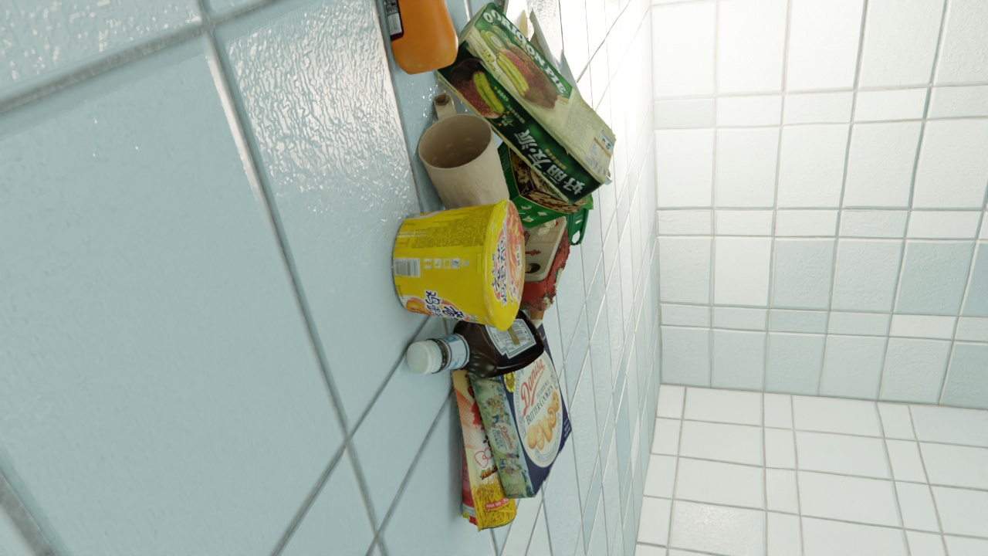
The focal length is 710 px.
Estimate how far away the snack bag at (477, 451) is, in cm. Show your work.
Edge pixels: (465, 371), (493, 528)
Real size ~ 21.1 cm
Size in the image = sqrt((493 - 465)**2 + (528 - 371)**2) = 159 px
Distance = focal length * real size / size in the image = 710 * 21.1 / 159 = 94.2 cm
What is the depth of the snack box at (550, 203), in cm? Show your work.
Edge pixels: (498, 150), (592, 207)
Real size ~ 14.9 cm
Size in the image = sqrt((592 - 498)**2 + (207 - 150)**2) = 110 px
Distance = focal length * real size / size in the image = 710 * 14.9 / 110 = 96.2 cm
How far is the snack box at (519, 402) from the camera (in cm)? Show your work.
Edge pixels: (542, 327), (509, 498)
Real size ~ 23.6 cm
Size in the image = sqrt((542 - 509)**2 + (498 - 327)**2) = 174 px
Distance = focal length * real size / size in the image = 710 * 23.6 / 174 = 96.3 cm
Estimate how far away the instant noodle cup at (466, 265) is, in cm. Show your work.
Edge pixels: (391, 264), (524, 264)
Real size ~ 14.2 cm
Size in the image = 524 - 391 = 133 px
Distance = focal length * real size / size in the image = 710 * 14.2 / 133 = 75.8 cm
